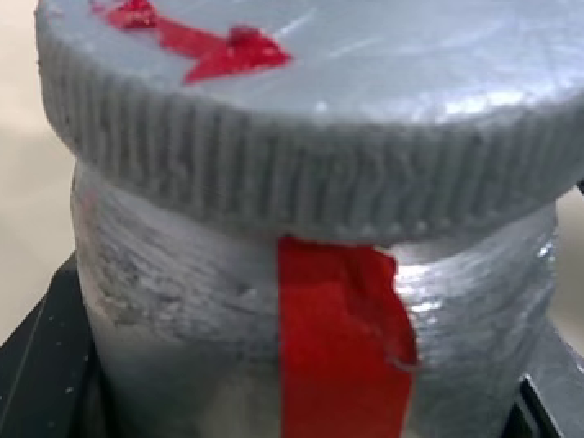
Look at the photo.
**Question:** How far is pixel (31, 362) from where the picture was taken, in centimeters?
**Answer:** 6.2

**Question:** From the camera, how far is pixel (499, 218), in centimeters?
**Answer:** 5.4

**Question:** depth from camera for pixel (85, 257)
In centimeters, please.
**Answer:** 6.0

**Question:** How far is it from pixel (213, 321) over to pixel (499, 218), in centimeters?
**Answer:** 2.5

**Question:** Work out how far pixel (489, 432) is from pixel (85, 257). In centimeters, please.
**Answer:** 4.2

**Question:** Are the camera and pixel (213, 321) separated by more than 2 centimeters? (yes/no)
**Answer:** yes

